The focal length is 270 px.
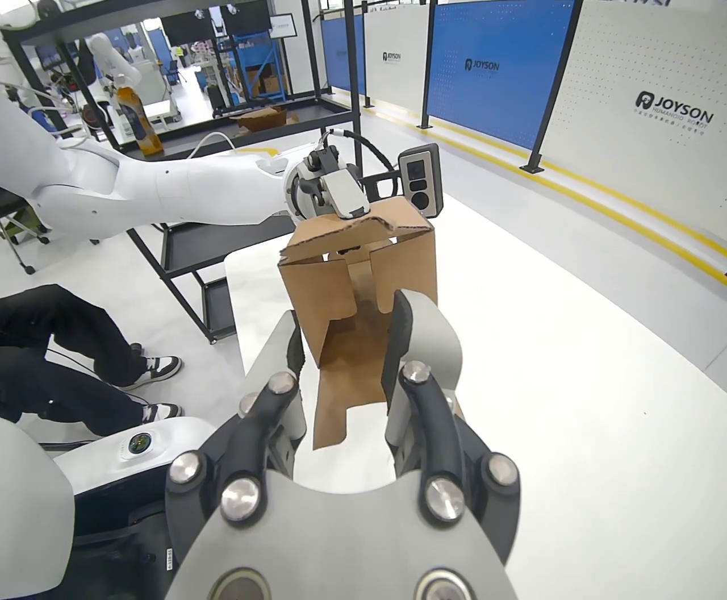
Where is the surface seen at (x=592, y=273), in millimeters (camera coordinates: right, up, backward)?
(1270, 158, -1375)

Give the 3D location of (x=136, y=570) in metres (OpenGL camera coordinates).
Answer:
(-0.375, -0.463, -0.443)

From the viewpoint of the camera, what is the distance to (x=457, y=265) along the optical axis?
0.533m

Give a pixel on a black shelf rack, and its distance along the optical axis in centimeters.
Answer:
(186, 272), 85.1 centimeters

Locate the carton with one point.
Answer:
(363, 267)

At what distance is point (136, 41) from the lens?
8.178 feet

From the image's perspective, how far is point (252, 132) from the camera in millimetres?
768

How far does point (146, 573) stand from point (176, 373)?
70.8 cm

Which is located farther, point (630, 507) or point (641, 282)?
point (641, 282)

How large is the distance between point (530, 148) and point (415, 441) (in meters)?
2.755

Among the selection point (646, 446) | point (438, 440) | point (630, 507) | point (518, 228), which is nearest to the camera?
point (438, 440)

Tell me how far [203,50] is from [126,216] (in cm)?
384.6

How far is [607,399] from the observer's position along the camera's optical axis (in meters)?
0.338

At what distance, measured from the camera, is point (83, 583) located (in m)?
0.399

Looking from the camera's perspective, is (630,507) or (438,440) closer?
(438,440)

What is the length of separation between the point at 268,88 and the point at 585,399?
440.9 centimetres

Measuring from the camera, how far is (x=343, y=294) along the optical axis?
15.8 centimetres

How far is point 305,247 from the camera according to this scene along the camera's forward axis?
0.149 m

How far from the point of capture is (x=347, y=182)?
0.664ft
